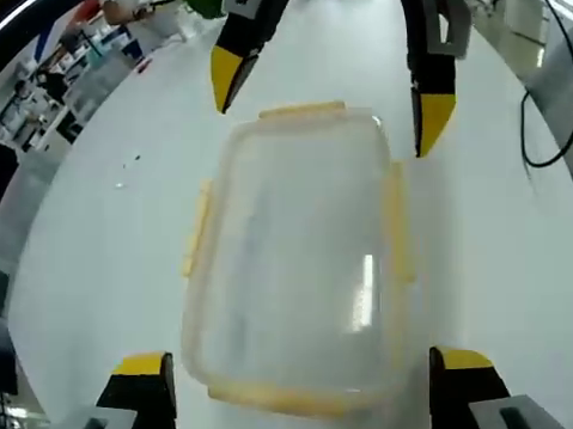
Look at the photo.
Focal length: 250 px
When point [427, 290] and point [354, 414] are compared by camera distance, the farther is point [427, 290].
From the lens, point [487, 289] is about 13 centimeters away.
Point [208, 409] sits 15 centimeters from the camera.
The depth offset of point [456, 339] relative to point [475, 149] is -6 centimeters.
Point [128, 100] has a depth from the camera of 56 centimeters.
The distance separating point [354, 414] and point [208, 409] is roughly 11 centimeters.
